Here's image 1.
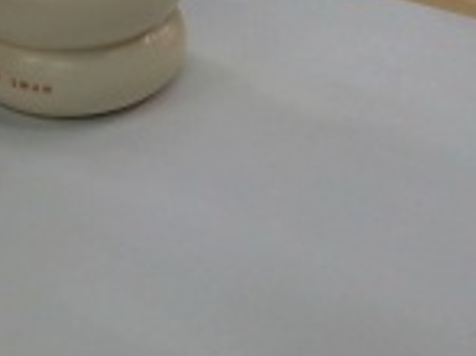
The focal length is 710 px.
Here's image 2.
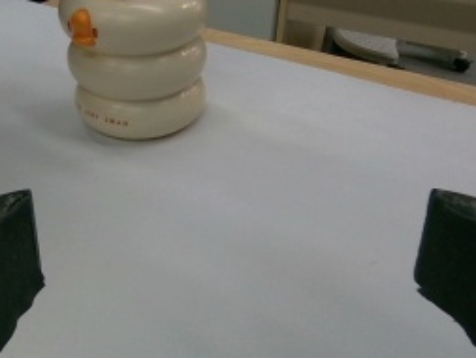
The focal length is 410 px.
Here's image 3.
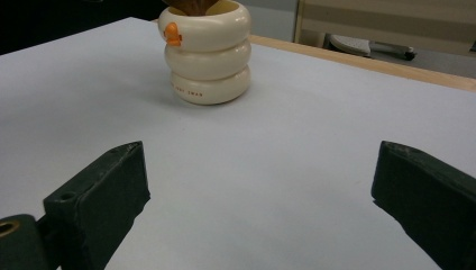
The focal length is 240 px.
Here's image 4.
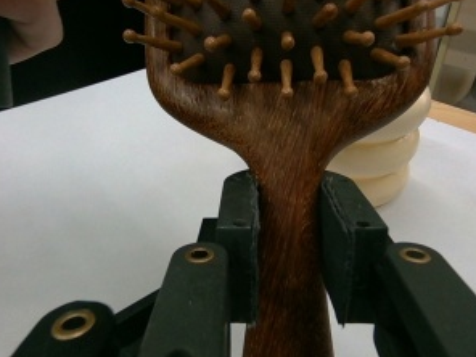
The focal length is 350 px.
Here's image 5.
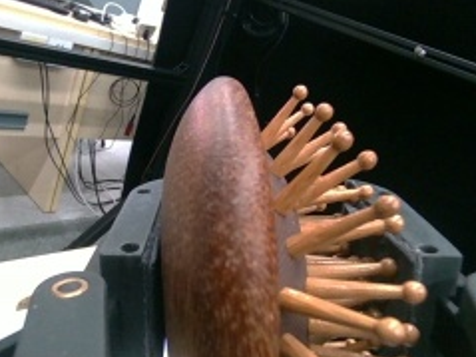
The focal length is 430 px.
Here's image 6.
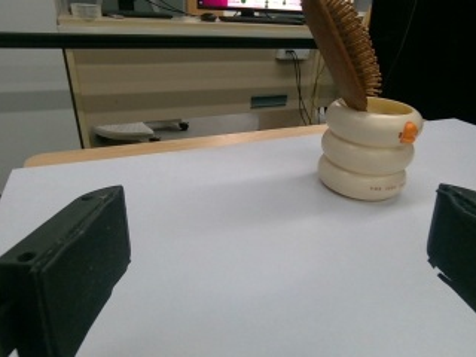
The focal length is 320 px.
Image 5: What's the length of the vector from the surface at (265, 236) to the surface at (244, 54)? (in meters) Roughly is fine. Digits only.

1.44

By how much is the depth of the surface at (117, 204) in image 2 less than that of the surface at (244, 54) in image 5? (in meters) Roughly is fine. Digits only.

1.20

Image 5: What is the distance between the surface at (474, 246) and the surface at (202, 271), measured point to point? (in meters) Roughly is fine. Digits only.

1.16

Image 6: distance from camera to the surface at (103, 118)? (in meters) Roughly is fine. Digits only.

1.42

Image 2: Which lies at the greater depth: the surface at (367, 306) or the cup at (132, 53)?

cup at (132, 53)

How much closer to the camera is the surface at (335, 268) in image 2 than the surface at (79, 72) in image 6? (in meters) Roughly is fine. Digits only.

1.07

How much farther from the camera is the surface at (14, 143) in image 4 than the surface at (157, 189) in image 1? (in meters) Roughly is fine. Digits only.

0.13

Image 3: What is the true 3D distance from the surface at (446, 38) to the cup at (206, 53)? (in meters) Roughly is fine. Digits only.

1.32

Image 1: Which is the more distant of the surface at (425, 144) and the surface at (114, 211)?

surface at (425, 144)

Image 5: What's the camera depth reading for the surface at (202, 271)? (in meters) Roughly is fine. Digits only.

0.07

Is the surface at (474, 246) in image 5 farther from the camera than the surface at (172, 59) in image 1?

Yes

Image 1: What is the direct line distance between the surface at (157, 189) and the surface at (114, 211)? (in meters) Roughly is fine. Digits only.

0.02

